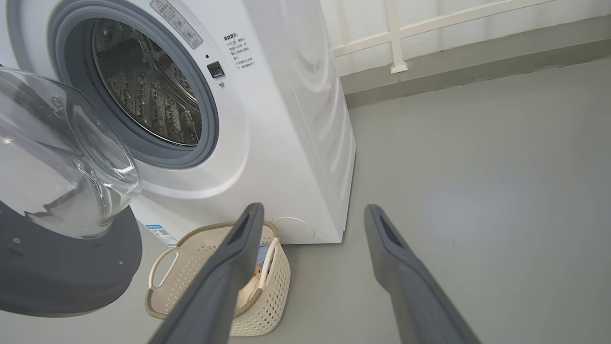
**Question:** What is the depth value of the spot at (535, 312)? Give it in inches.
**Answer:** Somewhere near 15.0 in.

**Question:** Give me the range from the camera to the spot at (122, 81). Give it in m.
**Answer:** 0.577 m from the camera.

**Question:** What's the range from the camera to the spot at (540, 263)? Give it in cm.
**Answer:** I'd estimate 43.2 cm.

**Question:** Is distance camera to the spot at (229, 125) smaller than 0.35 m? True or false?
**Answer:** False

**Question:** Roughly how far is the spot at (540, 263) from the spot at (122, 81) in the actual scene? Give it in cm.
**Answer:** Around 91.2 cm, point to point.

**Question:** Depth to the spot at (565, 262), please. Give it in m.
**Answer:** It's about 0.418 m away.

